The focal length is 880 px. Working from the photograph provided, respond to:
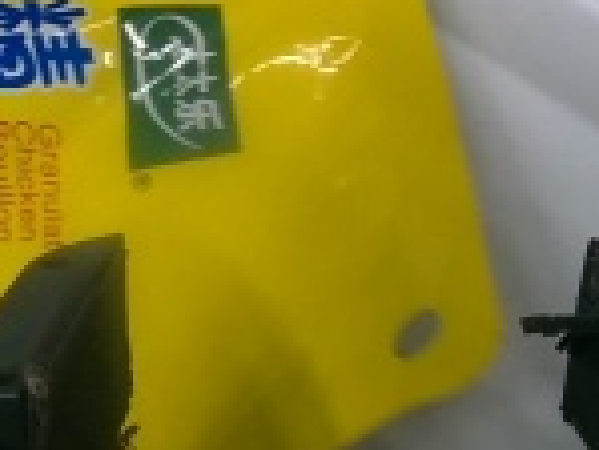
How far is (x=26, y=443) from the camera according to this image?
69 mm

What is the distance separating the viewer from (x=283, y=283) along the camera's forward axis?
0.460 feet

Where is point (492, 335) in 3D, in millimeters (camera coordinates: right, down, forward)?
(30, 18, 139)

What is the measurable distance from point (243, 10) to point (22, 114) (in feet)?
0.143

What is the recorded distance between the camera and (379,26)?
157 mm

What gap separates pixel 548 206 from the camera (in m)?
0.150

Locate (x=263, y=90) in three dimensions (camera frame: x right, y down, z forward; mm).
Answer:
(-6, -23, 152)

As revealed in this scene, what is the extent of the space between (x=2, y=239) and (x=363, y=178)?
61 mm

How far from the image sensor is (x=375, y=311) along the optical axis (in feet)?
0.462

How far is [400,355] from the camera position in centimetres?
13.9

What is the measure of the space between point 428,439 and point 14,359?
8.2 centimetres

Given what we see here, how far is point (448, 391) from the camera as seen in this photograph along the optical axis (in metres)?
0.137

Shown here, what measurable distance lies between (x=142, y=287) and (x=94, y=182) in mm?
21

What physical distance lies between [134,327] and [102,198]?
23 mm

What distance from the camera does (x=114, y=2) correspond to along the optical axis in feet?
0.527

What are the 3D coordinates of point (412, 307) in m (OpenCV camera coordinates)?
(0.018, 0.013, 0.141)

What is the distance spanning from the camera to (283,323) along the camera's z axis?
138 mm
